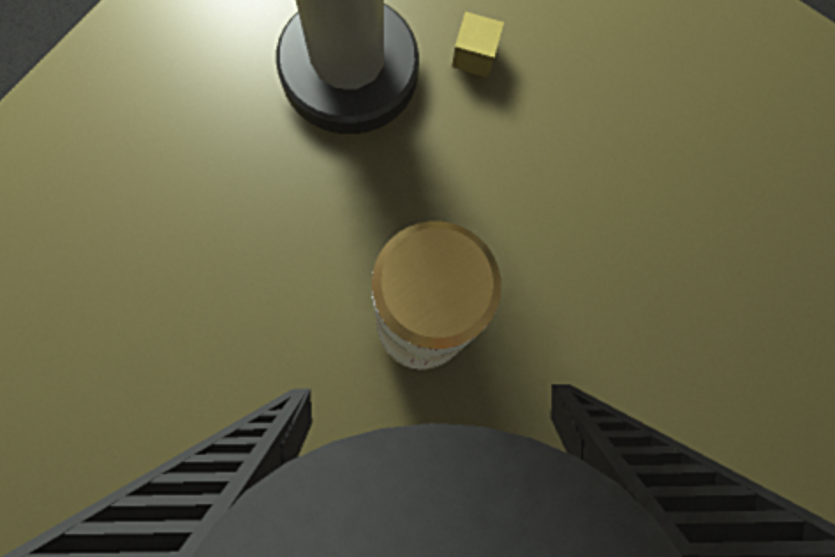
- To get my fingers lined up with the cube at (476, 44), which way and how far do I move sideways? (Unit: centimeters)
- It comes to 3.0 centimeters to the right.
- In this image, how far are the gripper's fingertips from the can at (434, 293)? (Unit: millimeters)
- About 98 millimeters from the can at (434, 293).
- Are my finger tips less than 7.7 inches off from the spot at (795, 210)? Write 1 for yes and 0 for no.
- 0
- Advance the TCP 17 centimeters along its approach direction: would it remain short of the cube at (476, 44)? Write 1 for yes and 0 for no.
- 1
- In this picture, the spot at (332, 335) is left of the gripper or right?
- Going by the photo, left.
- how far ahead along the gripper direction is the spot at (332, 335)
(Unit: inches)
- It's 8.6 inches.
